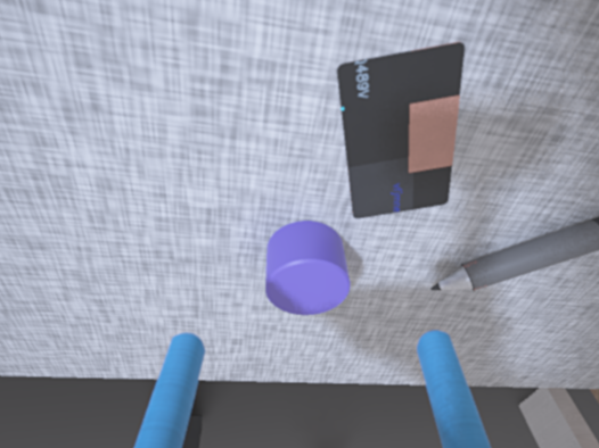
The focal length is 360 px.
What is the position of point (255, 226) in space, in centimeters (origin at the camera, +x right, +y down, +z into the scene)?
(-2.5, 0.1, 20.4)

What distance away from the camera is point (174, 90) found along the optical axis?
153 millimetres

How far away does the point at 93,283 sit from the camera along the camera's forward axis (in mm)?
229

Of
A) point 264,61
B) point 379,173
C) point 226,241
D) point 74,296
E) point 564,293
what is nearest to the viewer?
point 264,61

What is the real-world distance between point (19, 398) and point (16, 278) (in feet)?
6.816

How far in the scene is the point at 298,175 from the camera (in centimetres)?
18.3

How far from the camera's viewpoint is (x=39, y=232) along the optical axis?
0.201 meters

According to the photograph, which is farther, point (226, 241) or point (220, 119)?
point (226, 241)

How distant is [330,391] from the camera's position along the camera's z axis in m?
1.859

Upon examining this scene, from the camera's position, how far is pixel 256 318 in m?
0.261

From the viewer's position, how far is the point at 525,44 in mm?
145

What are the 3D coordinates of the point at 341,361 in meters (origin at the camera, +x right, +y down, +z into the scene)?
(0.036, 0.117, 0.304)

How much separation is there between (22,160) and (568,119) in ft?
0.862

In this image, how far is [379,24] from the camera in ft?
0.455

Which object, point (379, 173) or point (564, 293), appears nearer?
point (379, 173)

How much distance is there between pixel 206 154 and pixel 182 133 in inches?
0.56

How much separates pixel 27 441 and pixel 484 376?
266.7 cm
